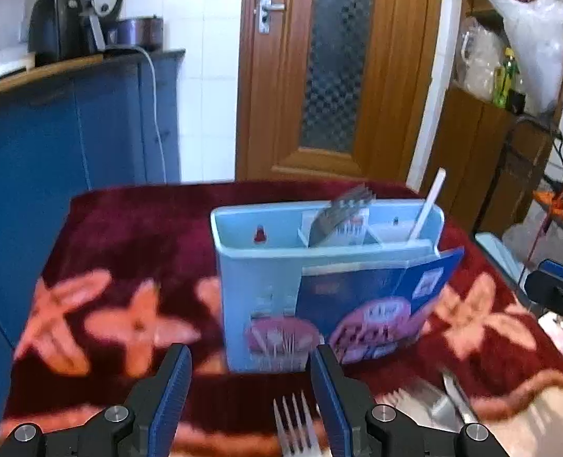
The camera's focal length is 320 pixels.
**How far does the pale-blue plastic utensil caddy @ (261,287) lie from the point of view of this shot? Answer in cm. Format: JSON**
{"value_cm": 19.4}

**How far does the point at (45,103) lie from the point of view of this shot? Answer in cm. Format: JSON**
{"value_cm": 55.3}

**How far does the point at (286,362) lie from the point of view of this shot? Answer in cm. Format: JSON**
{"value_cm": 22.7}

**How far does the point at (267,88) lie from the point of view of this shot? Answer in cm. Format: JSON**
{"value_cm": 135.5}

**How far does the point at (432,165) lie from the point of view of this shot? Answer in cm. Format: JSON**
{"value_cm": 130.0}

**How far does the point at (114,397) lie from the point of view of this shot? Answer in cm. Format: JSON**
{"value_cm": 19.0}

